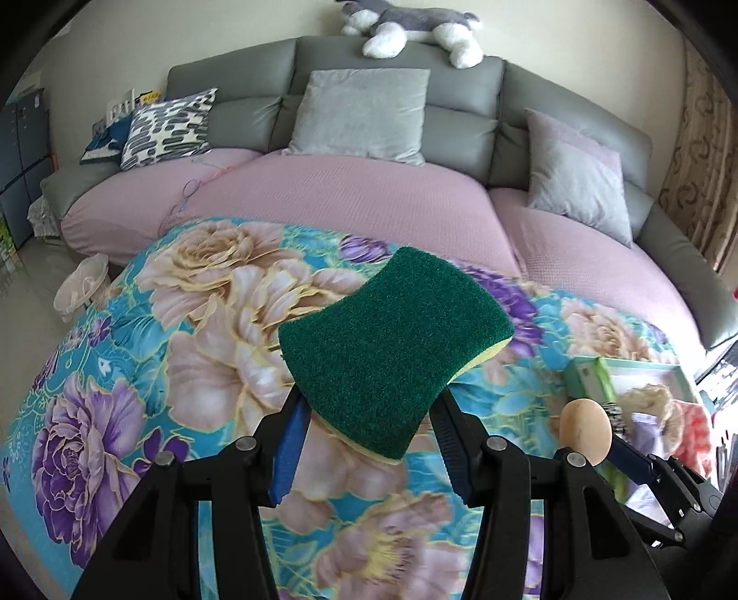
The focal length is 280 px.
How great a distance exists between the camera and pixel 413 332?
12.0cm

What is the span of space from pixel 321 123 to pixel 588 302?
796 millimetres

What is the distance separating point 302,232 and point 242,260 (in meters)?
0.106

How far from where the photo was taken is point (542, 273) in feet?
1.494

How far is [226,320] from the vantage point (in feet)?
0.897

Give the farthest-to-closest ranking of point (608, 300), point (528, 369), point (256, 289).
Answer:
point (608, 300), point (256, 289), point (528, 369)

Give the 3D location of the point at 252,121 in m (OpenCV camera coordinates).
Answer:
(-0.437, -0.746, 0.823)

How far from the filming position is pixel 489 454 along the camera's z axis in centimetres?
6.9

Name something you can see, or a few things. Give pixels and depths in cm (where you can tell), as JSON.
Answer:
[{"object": "pink-covered sofa", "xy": [369, 198], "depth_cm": 51.0}, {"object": "flowered cloth", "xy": [207, 323], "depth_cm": 26.7}, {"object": "green-and-yellow sponge", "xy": [392, 346], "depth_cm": 11.6}, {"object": "plush dog", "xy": [406, 23]}]

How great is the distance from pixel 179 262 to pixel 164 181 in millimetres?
528

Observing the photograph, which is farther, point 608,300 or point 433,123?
point 433,123

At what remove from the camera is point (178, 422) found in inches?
7.71

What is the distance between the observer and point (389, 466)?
20.0 cm

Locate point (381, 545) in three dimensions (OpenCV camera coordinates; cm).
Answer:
(1.0, 16.4, 15.6)

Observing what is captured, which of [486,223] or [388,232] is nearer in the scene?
[388,232]

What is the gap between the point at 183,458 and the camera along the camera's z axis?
17.5 centimetres

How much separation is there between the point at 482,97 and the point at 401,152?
1.458 ft

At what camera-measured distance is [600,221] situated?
1.927 feet
